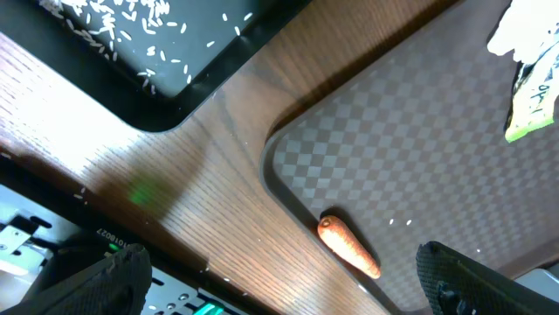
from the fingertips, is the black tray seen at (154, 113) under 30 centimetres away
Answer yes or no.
Yes
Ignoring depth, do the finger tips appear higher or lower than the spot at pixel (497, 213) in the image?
Lower
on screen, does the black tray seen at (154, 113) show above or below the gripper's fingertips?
Above
